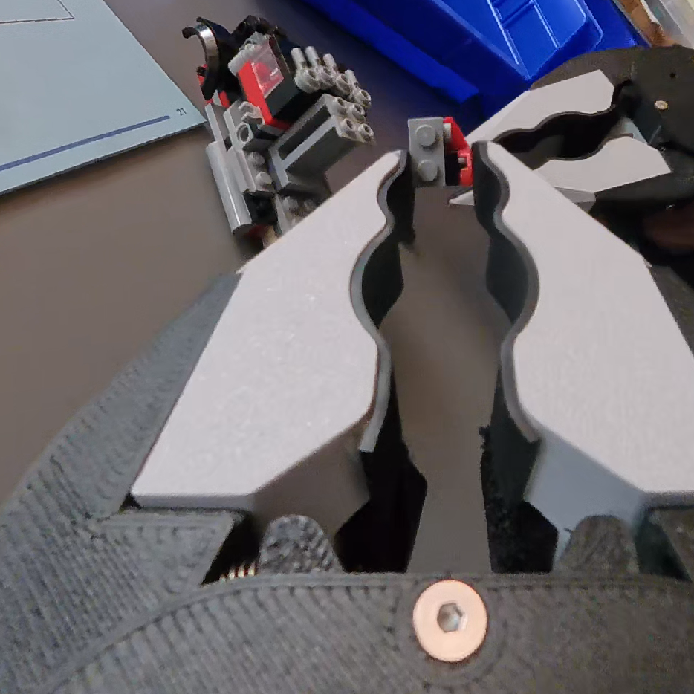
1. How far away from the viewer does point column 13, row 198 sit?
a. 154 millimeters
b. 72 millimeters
a
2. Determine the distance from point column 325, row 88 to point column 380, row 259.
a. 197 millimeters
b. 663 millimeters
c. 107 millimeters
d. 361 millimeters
c
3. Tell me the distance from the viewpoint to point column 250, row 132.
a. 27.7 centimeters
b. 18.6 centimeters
b
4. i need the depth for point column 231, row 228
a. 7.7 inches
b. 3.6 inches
a
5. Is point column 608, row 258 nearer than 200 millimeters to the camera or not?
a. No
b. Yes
b
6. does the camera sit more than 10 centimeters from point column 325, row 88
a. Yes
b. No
a
